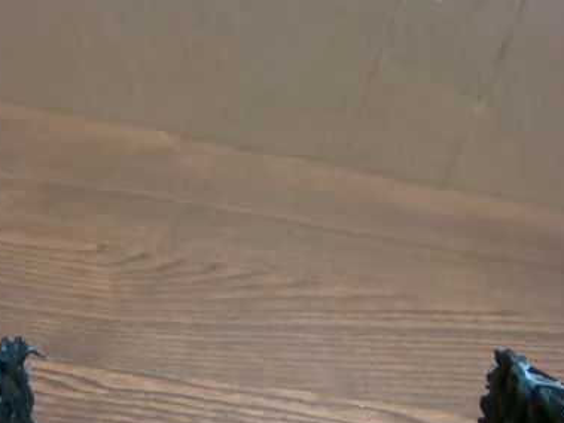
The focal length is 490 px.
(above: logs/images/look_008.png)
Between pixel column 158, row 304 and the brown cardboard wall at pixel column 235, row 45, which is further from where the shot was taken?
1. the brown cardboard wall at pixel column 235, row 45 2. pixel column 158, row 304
1.
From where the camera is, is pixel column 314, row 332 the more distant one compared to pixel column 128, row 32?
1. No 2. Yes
1.
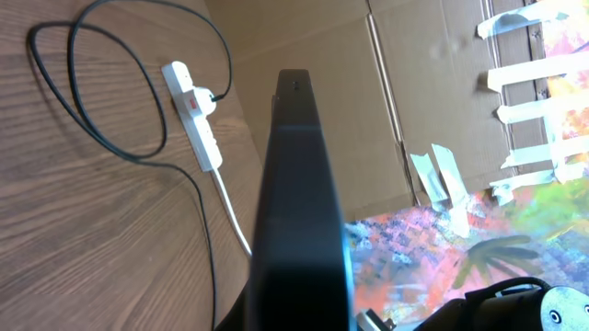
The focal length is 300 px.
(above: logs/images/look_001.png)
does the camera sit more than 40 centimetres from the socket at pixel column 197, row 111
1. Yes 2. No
1.
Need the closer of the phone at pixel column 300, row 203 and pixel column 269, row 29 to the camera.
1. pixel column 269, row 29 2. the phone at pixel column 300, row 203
2.
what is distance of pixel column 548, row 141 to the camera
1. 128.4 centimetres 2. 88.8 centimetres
2.
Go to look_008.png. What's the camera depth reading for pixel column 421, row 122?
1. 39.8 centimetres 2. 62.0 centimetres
2.
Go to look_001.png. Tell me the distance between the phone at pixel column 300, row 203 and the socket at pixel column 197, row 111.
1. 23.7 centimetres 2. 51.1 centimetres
2.
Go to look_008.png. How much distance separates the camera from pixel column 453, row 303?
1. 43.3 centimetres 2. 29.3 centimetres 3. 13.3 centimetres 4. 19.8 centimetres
1.
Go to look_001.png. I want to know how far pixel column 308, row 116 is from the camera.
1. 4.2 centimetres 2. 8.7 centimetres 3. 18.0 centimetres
2.
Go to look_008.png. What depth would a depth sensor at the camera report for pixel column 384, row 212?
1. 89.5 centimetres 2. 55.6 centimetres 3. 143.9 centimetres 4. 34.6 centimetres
2.
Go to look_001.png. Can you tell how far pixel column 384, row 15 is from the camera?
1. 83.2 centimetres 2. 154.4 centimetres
1.
